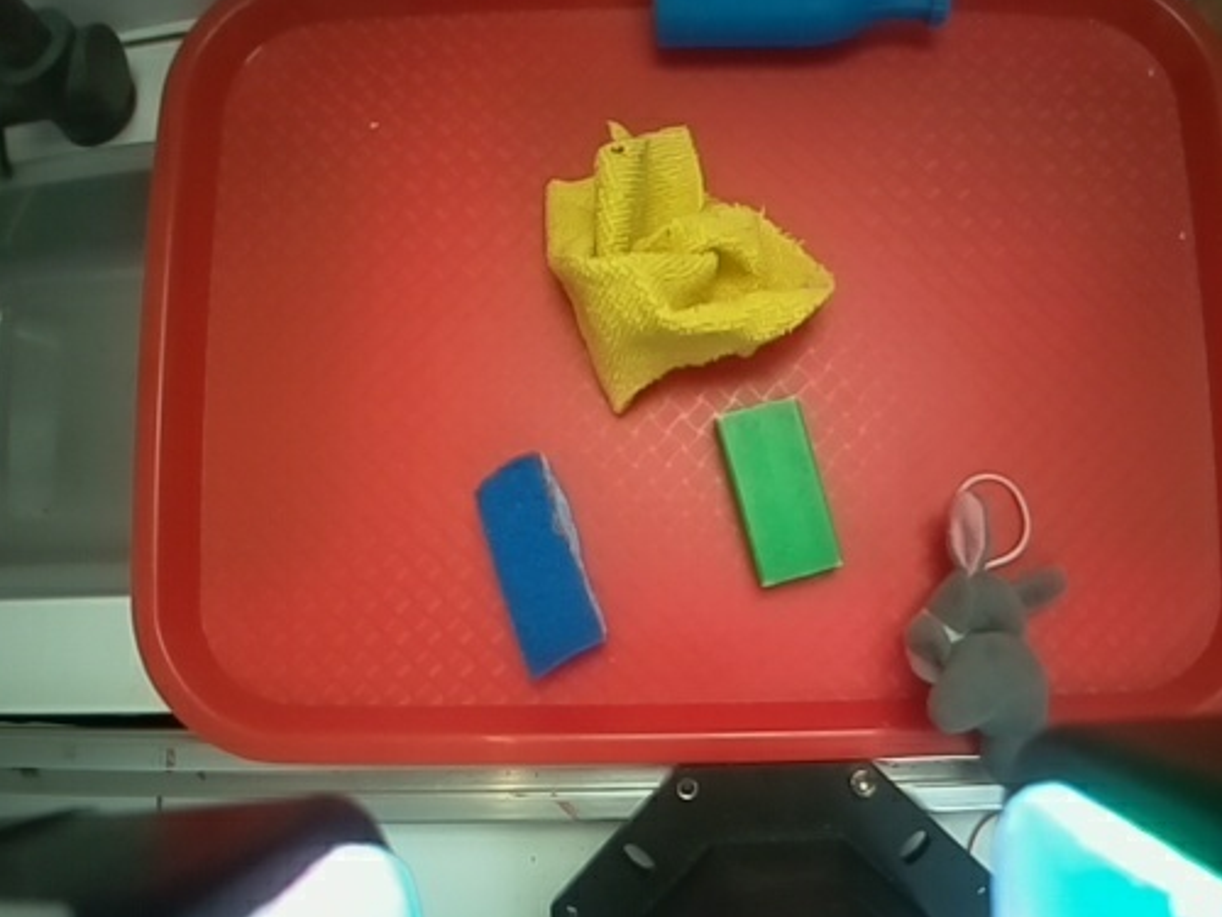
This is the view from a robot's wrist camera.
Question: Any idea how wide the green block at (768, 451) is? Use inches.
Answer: 1.1

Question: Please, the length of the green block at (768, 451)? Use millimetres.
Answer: 60

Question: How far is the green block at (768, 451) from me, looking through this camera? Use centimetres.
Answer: 27.9

